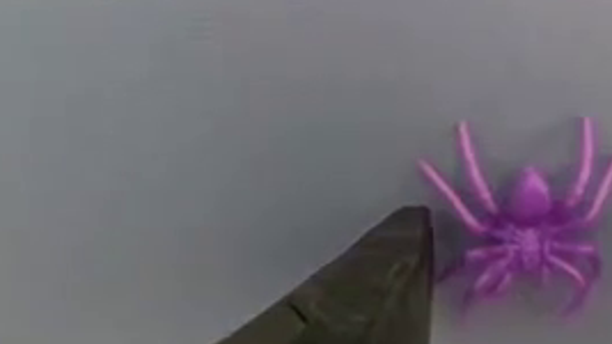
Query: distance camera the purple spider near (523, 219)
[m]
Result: 0.104 metres
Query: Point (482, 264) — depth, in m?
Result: 0.106 metres
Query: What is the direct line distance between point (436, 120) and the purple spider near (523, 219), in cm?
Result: 2.0 centimetres
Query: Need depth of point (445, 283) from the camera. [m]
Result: 0.108 metres
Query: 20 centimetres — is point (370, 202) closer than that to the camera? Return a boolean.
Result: true
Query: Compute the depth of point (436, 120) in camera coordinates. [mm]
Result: 100 millimetres
